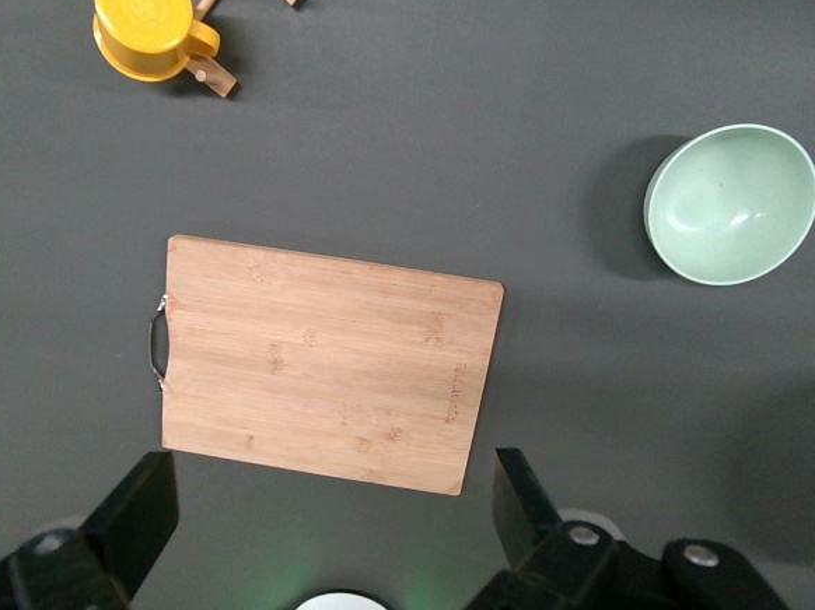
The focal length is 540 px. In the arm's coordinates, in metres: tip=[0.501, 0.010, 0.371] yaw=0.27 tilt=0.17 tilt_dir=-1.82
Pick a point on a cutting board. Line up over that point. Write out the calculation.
Cutting board: at (315, 364)
Going straight down, the gripper lands at: (392, 253)
Error right in the image ≈ -0.079 m
Error up in the image ≈ -0.112 m
Image right, in the arm's axes = (cos(yaw), sin(yaw)) = (cos(0.27), sin(0.27)) = (0.964, 0.267)
Image up, in the arm's axes = (-sin(yaw), cos(yaw)) = (-0.267, 0.964)
Move = error right × image right + error up × image up = -0.079 × (0.964, 0.267) + (-0.112) × (-0.267, 0.964) = (-0.046, -0.129) m
New position = tip + move = (0.501, 0.010) + (-0.046, -0.129) = (0.455, -0.119) m
Distance to move = √((-0.046)² + (-0.129)²) = 0.137 m
Lined up already (within 0.02 m)? 0.137 ≥ 0.02, so no
